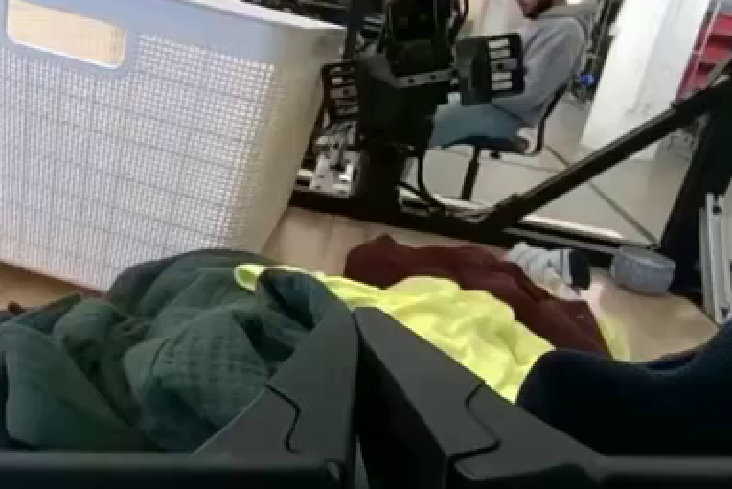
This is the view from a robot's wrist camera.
* **the yellow garment at (457,317) distance from lens:** 33.8 cm.
* **the yellow garment at (457,317) left-right relation to gripper:** Right.
* **the basket at (104,93) forward offset from fingertips along the gripper's axis:** 31.3 cm.
* **lateral move to align with the basket at (104,93):** 13.8 cm to the left.
